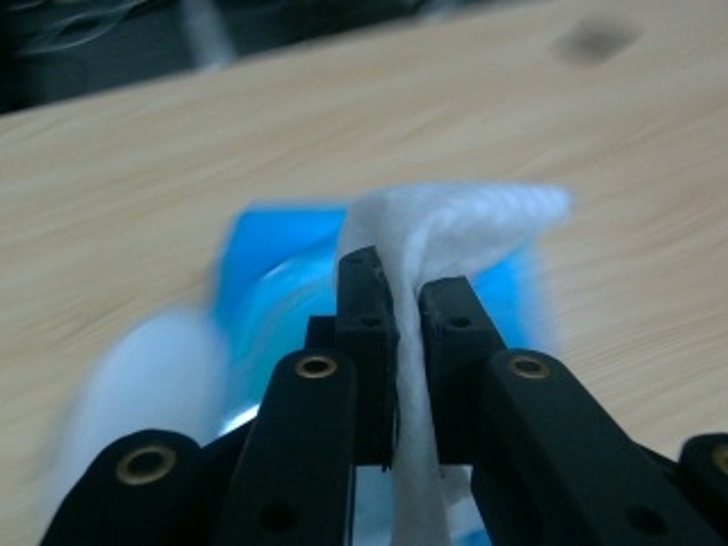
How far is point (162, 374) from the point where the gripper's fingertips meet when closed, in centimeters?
8.9

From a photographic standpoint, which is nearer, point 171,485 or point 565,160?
point 171,485

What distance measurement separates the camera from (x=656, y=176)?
1.002 ft

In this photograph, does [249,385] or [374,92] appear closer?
[249,385]

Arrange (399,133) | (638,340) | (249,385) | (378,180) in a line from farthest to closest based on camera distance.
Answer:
(399,133), (378,180), (638,340), (249,385)

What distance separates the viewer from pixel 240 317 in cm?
16.8

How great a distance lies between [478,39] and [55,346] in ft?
1.221

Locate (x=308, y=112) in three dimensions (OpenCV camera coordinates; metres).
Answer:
(-0.039, -0.113, 0.346)

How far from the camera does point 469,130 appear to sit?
13.09 inches

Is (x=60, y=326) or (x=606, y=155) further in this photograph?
(x=606, y=155)

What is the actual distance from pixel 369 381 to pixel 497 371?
0.020 m

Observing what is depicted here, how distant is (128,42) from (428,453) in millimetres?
1811

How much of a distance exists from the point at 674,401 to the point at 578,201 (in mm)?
124

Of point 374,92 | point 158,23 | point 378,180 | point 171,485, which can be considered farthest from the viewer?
point 158,23

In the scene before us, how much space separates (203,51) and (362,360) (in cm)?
166.1

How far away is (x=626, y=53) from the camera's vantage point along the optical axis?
1.281ft

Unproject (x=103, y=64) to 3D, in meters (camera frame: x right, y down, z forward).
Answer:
(-0.788, -0.630, 1.461)

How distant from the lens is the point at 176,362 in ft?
0.524

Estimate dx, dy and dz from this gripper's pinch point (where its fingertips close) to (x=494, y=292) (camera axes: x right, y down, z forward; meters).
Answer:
(0.042, 0.000, 0.070)

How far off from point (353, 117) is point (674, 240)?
21.0cm

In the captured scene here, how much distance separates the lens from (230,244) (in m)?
0.197

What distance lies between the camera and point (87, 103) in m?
0.353

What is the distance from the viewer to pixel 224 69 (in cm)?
38.0

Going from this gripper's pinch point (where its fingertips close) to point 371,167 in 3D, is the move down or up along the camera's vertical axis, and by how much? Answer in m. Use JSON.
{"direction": "up", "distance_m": 0.074}

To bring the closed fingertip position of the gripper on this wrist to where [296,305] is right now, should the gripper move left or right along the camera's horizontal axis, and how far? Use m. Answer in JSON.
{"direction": "left", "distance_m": 0.029}

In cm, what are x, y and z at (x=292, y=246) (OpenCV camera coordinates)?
(-2.7, -1.0, 18.8)

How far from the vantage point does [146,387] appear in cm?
15.8
